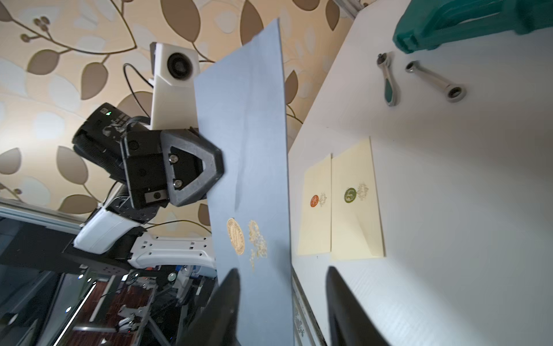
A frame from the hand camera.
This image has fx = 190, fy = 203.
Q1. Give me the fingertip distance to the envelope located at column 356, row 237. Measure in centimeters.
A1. 27.9 centimeters

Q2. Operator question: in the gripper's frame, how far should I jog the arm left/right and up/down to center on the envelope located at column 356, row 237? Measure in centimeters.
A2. right 12.8 centimeters, down 15.9 centimeters

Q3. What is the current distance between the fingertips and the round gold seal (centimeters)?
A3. 7.4 centimeters

